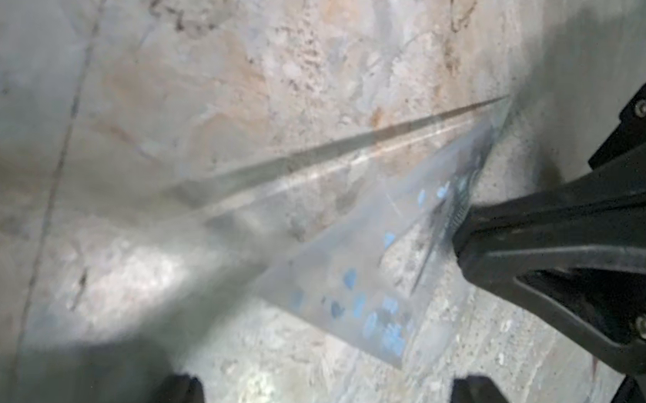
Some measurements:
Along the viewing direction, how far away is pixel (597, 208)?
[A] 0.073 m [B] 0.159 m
[B] 0.159 m
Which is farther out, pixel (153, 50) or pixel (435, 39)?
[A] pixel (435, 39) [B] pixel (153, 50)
[A] pixel (435, 39)
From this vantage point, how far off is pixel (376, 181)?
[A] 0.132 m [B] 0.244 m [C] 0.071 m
[A] 0.132 m
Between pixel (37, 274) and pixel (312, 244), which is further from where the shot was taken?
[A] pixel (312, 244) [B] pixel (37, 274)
[A] pixel (312, 244)
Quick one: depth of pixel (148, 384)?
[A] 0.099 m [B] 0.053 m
[A] 0.099 m
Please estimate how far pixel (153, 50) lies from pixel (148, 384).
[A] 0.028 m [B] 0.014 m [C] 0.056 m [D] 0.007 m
[C] 0.056 m
